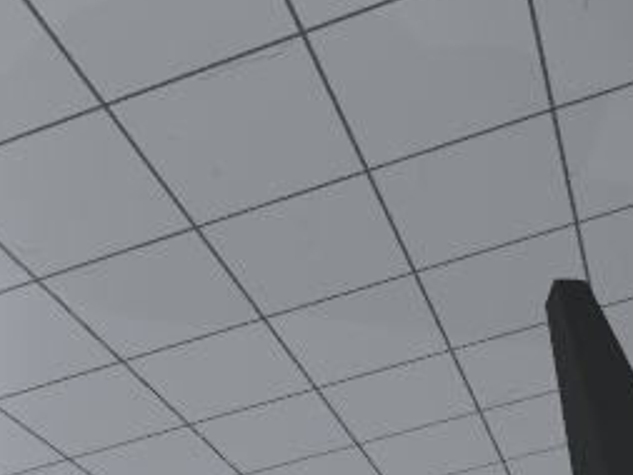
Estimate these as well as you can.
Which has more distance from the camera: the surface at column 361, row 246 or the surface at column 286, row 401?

surface at column 286, row 401

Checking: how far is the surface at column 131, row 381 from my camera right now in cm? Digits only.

20.3

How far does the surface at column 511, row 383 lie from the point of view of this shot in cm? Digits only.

22.4

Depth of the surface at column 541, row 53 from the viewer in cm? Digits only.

14.4

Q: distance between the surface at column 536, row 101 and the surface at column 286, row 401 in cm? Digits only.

9.9

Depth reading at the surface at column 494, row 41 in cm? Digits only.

14.1

